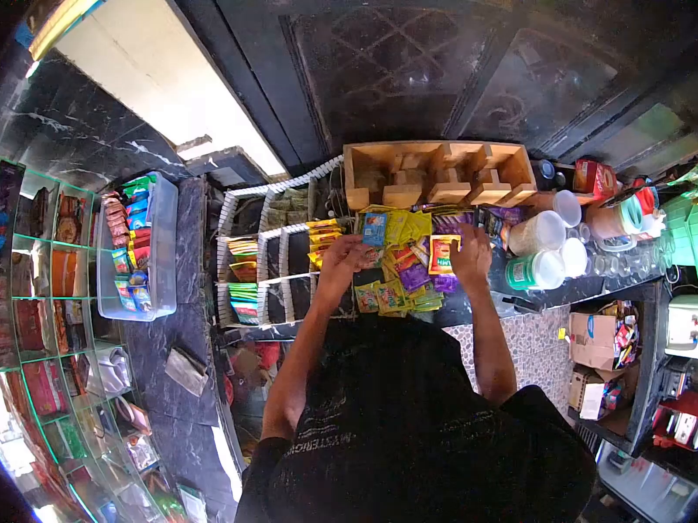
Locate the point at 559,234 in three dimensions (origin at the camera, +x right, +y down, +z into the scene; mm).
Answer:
(502, -63, 492)

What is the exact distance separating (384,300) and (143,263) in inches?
23.30

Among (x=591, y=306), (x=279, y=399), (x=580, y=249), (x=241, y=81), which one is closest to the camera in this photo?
(x=241, y=81)

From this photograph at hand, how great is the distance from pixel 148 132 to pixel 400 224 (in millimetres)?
600

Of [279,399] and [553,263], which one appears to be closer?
[279,399]

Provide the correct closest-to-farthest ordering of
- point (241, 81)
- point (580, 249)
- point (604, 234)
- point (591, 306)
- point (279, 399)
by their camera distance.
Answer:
1. point (241, 81)
2. point (279, 399)
3. point (580, 249)
4. point (604, 234)
5. point (591, 306)

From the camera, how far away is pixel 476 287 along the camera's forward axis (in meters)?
0.46

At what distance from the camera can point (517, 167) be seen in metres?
0.56

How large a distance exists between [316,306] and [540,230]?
1.701 feet

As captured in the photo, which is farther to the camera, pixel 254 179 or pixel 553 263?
pixel 254 179

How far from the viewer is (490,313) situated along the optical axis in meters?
0.45

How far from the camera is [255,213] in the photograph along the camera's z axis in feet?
2.28

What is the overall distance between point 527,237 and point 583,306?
1228 mm

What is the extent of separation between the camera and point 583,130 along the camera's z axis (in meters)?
0.41

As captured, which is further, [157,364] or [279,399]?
[157,364]

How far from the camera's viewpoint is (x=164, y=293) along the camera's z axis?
472 millimetres

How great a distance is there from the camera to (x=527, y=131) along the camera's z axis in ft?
1.78

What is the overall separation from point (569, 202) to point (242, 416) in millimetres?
1394

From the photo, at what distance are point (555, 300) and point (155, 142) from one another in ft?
3.65

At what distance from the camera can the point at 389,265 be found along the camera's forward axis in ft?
2.12

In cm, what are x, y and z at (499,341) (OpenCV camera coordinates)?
(27.3, 14.8, 41.8)

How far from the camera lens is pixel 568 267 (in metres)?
0.48

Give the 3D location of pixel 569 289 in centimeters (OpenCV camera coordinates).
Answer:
(69.0, 9.1, 62.6)
